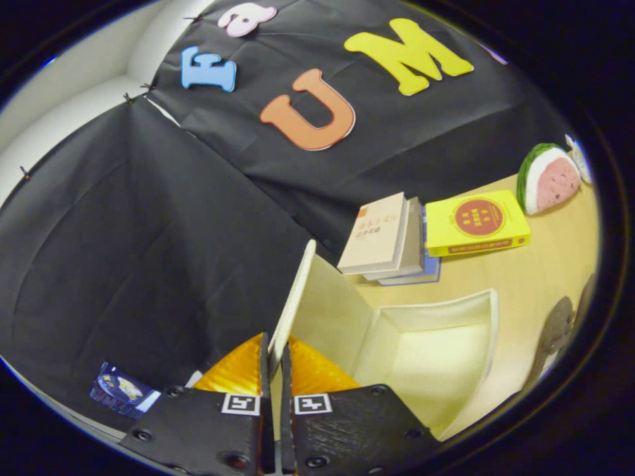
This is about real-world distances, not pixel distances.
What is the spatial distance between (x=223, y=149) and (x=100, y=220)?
64.1 centimetres

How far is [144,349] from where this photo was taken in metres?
0.498

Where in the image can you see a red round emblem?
[476,223]

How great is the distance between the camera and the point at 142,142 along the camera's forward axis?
2.076 feet

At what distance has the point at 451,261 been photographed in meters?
0.455

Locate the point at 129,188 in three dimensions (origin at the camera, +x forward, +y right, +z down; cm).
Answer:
(59.3, -73.6, -23.8)

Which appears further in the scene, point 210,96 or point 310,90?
point 210,96

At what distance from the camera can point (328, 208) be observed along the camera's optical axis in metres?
0.927

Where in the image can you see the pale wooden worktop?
(543, 271)

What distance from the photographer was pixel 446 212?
0.483 m

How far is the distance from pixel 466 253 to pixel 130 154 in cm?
126.8

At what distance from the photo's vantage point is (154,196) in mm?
661

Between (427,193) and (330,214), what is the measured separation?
0.432 m

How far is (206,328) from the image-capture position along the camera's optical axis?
0.688 meters

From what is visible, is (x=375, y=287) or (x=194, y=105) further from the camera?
(x=194, y=105)

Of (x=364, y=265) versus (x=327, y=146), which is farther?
(x=327, y=146)

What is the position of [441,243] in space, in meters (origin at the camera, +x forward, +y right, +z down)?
(0.436, 0.288, 0.011)

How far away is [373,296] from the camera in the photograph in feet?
1.814

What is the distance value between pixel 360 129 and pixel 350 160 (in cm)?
14.6
